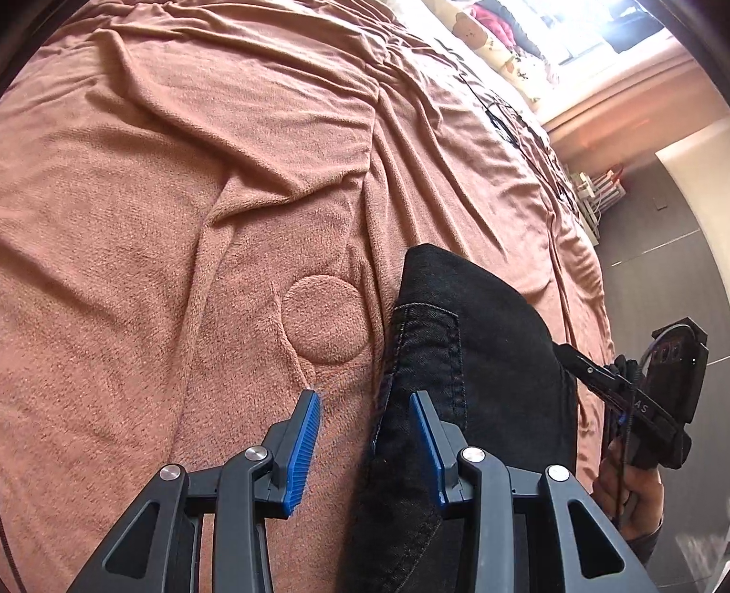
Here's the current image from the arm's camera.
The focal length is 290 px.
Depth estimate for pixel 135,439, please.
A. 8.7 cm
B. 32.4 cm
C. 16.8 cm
A
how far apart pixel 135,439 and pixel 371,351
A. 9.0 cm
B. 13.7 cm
B
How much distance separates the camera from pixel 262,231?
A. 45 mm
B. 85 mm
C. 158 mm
C
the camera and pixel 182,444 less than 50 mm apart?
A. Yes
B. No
B
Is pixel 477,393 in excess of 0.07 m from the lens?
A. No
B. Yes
B
